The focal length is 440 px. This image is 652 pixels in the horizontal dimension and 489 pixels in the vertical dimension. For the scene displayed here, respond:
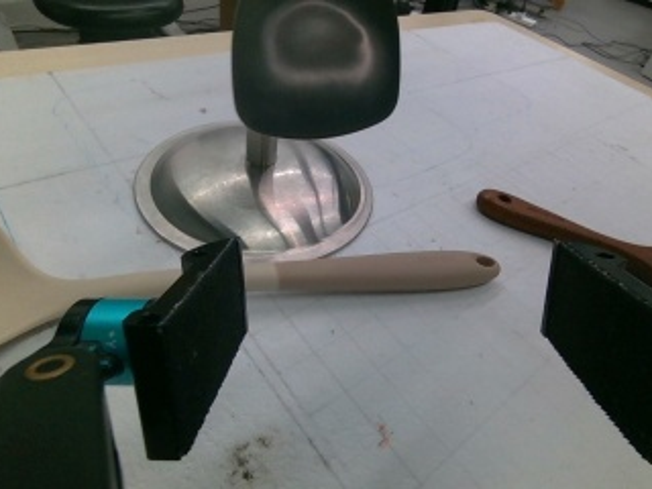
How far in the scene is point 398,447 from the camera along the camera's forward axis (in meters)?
0.182

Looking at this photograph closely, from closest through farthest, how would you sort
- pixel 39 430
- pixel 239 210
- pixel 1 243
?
1. pixel 39 430
2. pixel 1 243
3. pixel 239 210

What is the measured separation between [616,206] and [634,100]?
0.264 meters

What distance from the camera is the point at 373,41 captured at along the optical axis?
0.220 meters

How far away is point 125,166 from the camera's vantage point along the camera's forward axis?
0.287m

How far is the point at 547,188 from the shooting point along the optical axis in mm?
340

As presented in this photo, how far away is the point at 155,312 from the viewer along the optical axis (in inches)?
2.81

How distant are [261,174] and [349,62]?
3.58 inches

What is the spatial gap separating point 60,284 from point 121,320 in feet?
0.508

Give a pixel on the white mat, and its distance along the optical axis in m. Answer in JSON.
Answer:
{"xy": [349, 406], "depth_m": 0.193}

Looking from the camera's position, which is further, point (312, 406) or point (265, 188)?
point (265, 188)

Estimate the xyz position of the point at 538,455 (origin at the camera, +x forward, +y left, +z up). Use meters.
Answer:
(0.186, -0.093, -0.092)

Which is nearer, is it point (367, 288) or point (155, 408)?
point (155, 408)

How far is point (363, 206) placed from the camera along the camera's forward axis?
286mm

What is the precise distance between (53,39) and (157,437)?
187.5cm

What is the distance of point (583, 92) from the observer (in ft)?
1.631

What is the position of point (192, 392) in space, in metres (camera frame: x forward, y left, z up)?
(0.077, 0.023, -0.025)

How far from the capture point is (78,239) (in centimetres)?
24.0
